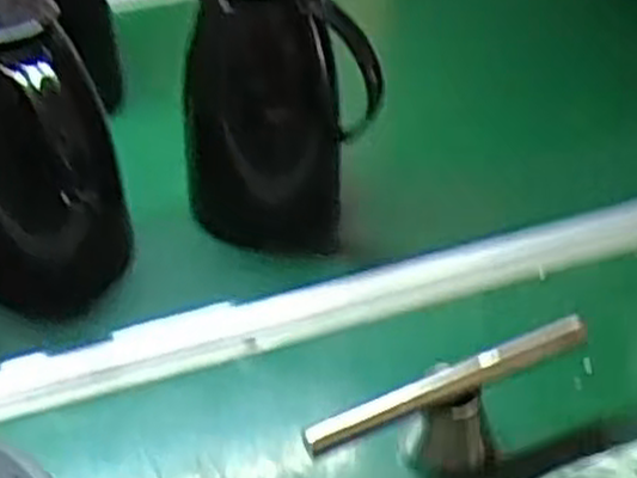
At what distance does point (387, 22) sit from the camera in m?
1.286

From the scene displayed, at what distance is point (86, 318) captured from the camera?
744 millimetres

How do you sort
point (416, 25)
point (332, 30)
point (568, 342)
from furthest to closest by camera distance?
point (416, 25) > point (332, 30) > point (568, 342)

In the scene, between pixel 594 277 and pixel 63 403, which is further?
pixel 594 277

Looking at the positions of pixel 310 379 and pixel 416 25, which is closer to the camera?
pixel 310 379

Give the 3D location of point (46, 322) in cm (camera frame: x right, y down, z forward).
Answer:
(-21.0, 6.4, 72.9)

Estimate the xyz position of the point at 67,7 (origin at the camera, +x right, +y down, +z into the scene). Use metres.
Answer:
(-0.235, -0.216, 0.905)

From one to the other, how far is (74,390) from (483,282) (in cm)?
32.5

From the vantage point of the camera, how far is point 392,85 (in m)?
1.451

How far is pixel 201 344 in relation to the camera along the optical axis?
697 millimetres

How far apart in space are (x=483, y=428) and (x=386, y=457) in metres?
0.067

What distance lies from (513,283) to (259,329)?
21.1 cm

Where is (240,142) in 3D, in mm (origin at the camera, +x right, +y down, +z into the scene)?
(-66, -81, 818)

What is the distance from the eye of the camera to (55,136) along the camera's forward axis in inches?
24.89

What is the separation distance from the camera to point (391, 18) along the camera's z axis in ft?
4.185

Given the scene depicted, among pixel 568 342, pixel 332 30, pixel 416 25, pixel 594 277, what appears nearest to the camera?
pixel 568 342

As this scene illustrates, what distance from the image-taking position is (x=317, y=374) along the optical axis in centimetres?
71.3

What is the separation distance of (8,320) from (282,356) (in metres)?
0.209

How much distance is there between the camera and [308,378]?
70.9 cm

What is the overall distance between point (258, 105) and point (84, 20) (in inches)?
9.51

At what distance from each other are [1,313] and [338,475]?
0.942 ft

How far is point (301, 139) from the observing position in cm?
81.4
